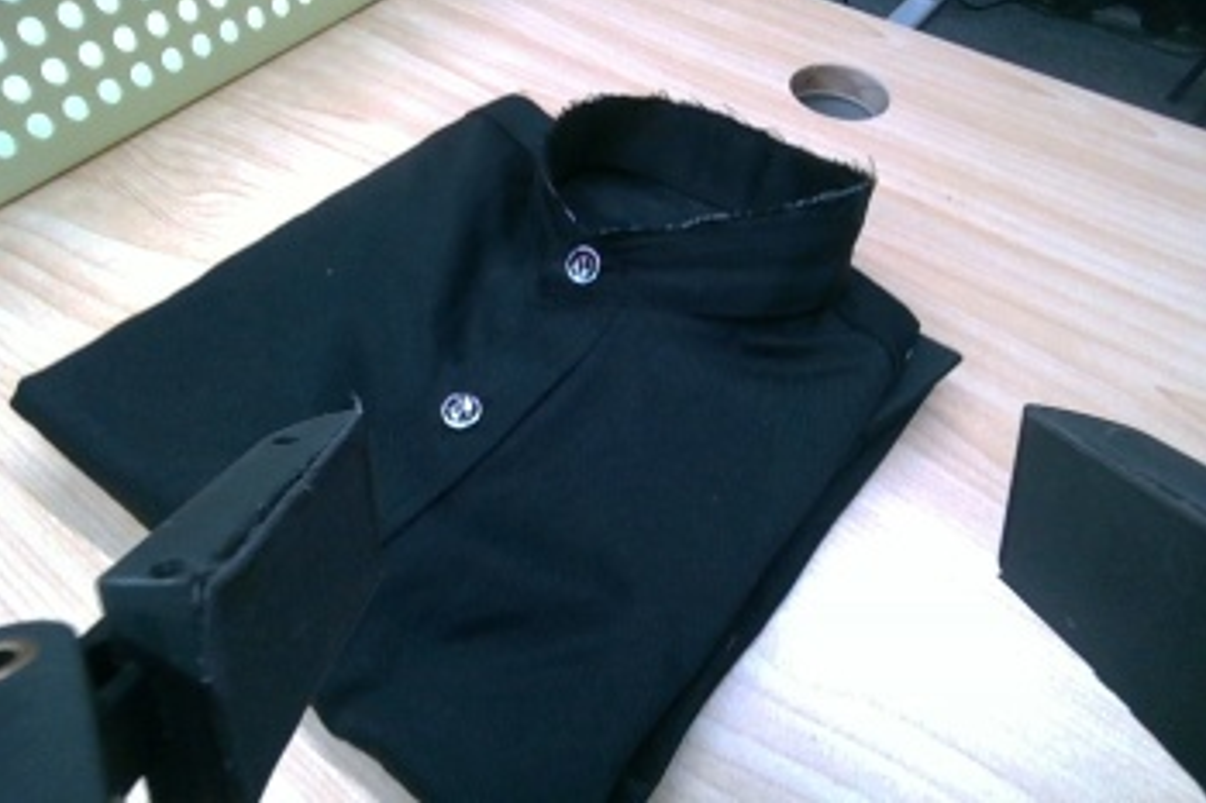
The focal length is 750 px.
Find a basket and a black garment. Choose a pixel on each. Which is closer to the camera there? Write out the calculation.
Basket: at (39, 63), depth ≈ 27.3 cm
Black garment: at (587, 311), depth ≈ 23.3 cm
Depths: 23.3 < 27.3
Closer to the camera: black garment
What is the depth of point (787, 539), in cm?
20.4
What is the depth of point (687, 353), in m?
0.229
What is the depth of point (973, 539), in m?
0.228
